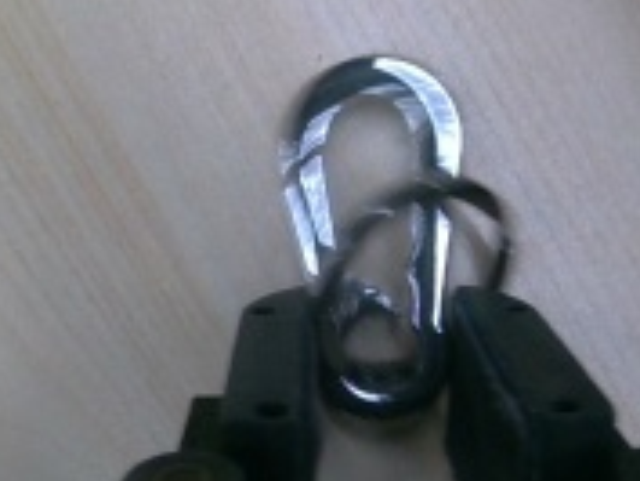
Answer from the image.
Input: I want to know how far the spot at <508, 301> is from the camera. (in inches)
Output: The depth is 3.9 inches.
Input: Looking at this photo, what's the depth of the spot at <171, 348>? (in inches)
Output: 4.4 inches.
Input: How much distance lies between the spot at <468, 1> and the spot at <334, 312>, point to point? (in inches)
Output: Around 2.0 inches.
Input: How far off is the spot at <37, 63> from whoever took this picture? (in inches)
Output: Estimated at 4.5 inches.
Input: How far is the spot at <536, 298> from the spot at <508, 301>? (in inches)
Output: Looks like 0.5 inches.
Input: What is the distance between the camera and the spot at <536, 298>? (in inches)
Output: Depth: 4.4 inches.
